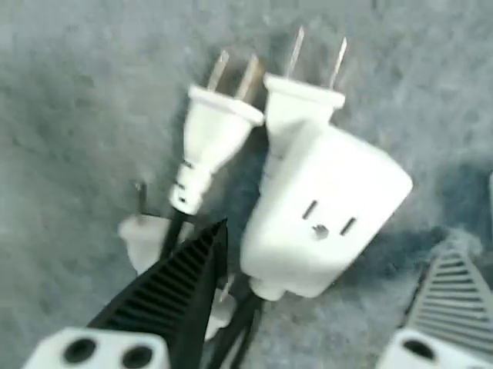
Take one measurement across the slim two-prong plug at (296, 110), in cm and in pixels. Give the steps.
Physical span ≈ 2.0 cm
Edge pixels: (266, 109), (333, 112)
Span in pixels = √((333 - 266)² + (112 - 109)²) = 67 px
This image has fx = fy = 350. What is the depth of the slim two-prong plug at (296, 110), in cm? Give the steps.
Depth = focal length × physical span / span in pixels = 350 × 2.0 / 67 = 10.4 cm
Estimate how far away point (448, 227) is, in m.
0.109
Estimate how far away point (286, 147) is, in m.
0.109
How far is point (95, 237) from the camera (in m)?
0.144
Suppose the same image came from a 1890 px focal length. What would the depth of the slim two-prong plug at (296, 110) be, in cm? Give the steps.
Depth = focal length × physical span / span in pixels = 1890 × 2.0 / 67 = 56.4 cm
